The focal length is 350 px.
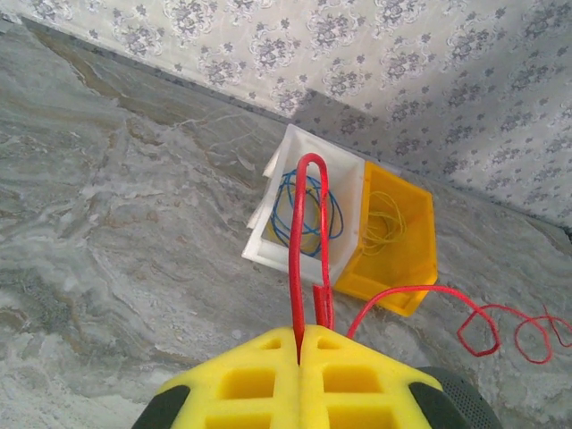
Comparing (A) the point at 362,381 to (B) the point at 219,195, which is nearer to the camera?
(A) the point at 362,381

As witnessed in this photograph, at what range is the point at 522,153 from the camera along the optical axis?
2.083 feet

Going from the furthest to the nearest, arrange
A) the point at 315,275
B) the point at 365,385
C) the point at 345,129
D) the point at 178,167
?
the point at 345,129 > the point at 178,167 > the point at 315,275 > the point at 365,385

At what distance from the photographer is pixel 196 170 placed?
0.467 meters

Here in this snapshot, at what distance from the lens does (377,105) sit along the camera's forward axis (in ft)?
1.836

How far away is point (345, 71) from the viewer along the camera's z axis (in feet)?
1.677

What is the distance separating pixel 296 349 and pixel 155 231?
365 millimetres

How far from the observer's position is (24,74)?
1.399 feet

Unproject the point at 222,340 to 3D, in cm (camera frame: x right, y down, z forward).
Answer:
(-7.4, 13.6, 38.1)

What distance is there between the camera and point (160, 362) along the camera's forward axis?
13.67 inches

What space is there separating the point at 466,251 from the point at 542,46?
33.3 centimetres

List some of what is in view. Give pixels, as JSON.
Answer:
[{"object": "red cable", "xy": [296, 268]}]

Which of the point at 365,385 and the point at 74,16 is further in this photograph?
the point at 74,16

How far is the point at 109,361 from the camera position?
32.9 cm

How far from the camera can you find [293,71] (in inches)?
20.29

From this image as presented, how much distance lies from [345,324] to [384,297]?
0.062 meters

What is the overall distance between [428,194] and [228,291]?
32.4 cm

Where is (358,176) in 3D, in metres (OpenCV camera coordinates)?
(0.093, -0.053, 0.479)
